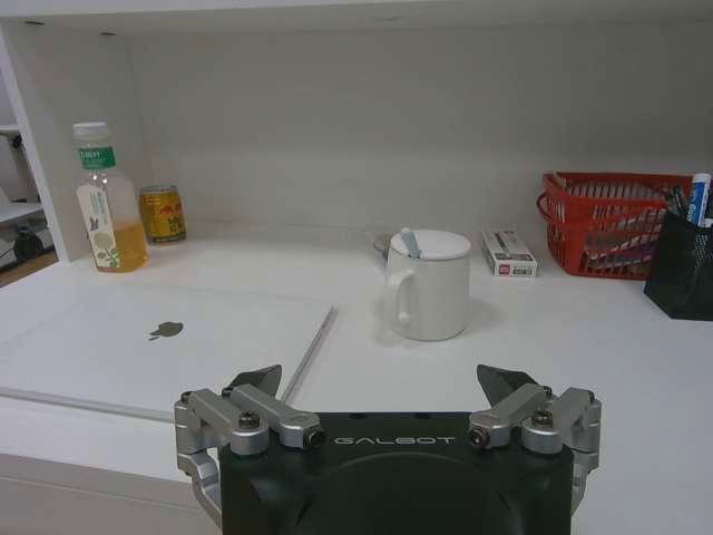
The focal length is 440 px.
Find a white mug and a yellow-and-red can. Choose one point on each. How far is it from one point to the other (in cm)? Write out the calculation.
White mug: pixel (427, 285), depth ≈ 43.7 cm
Yellow-and-red can: pixel (163, 215), depth ≈ 71.3 cm
Gap across the image ≈ 40.2 cm
Depth gap = 71.3 - 43.7 = 27.6 cm
Total distance = √(gap across the image² + depth gap²) = √(40.2² + 27.6²) = 48.8 cm
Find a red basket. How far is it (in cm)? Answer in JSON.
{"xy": [607, 222], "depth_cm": 55.8}
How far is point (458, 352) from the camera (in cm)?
44.2
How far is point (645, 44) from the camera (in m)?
0.628
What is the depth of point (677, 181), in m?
0.678
